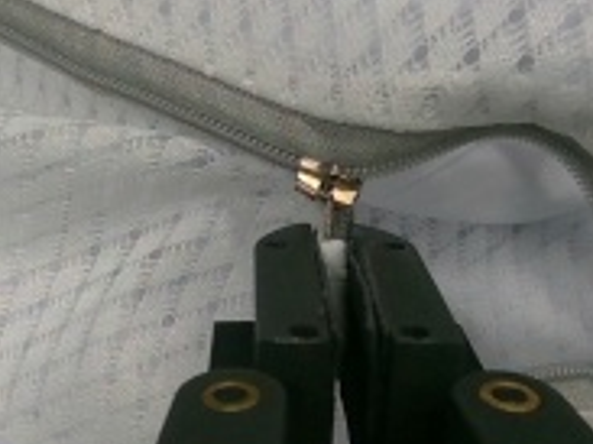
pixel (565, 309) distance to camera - 4.6 in
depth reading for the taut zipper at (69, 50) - 5.0 in
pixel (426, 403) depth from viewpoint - 2.9 in
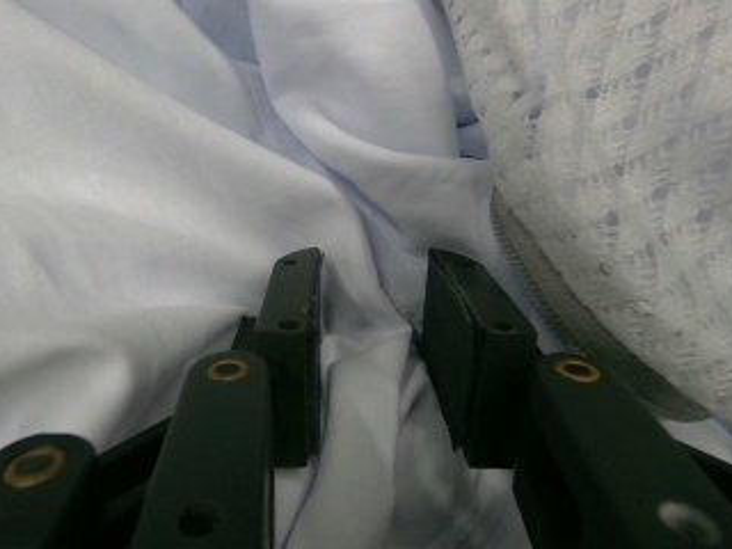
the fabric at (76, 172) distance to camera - 5.2 in
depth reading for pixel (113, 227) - 5.3 in
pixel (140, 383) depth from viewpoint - 4.9 in
